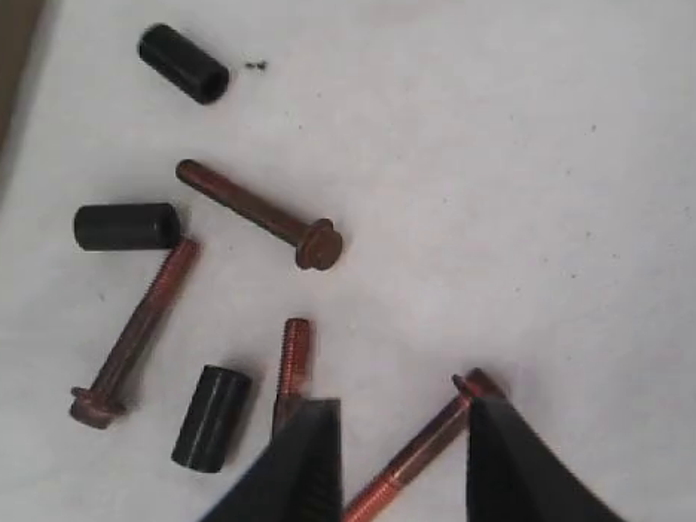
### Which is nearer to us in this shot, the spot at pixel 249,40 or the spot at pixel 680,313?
The spot at pixel 680,313

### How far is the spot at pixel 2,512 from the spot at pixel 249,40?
21.4 centimetres

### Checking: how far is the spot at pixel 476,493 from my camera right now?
10.6 centimetres

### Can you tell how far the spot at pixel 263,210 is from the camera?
29.0 centimetres

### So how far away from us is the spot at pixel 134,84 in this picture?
33.0 centimetres

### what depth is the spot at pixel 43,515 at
28.8 centimetres

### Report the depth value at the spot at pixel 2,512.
29.2 centimetres

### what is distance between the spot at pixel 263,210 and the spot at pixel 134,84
9.3 centimetres

